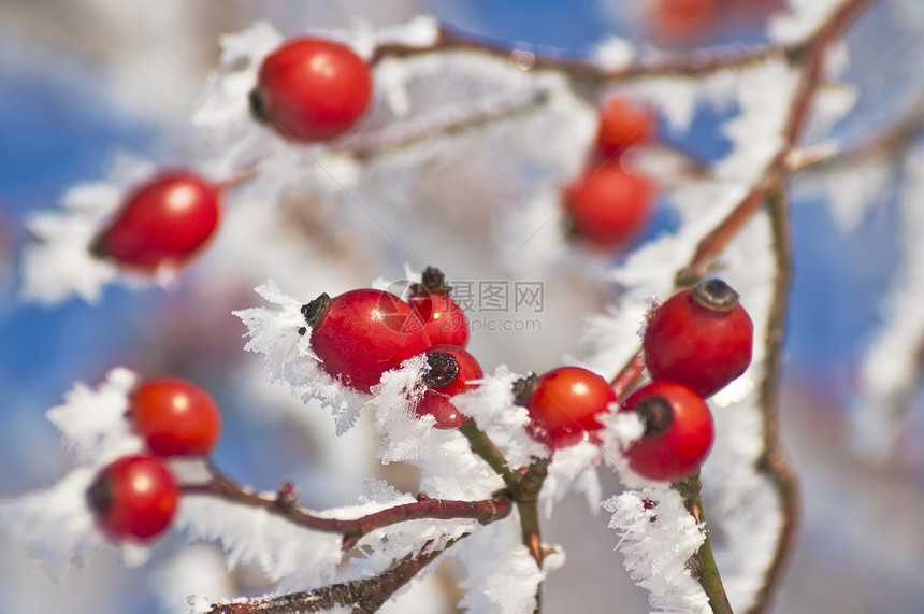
Query: Find the true width of the berry with frost crystal near (x=161, y=223).
Result: About 1.1 cm
Query: Straight-line distance, the white frost cluster near (x=75, y=238) to the berry with frost crystal near (x=161, y=223)?
Result: About 1.1 cm
Query: How much does the berry with frost crystal near (x=161, y=223) measure along its longest side?
Result: About 1.7 cm
Query: Estimate the camera's range to the berry with frost crystal near (x=161, y=223).
Result: About 11.4 cm
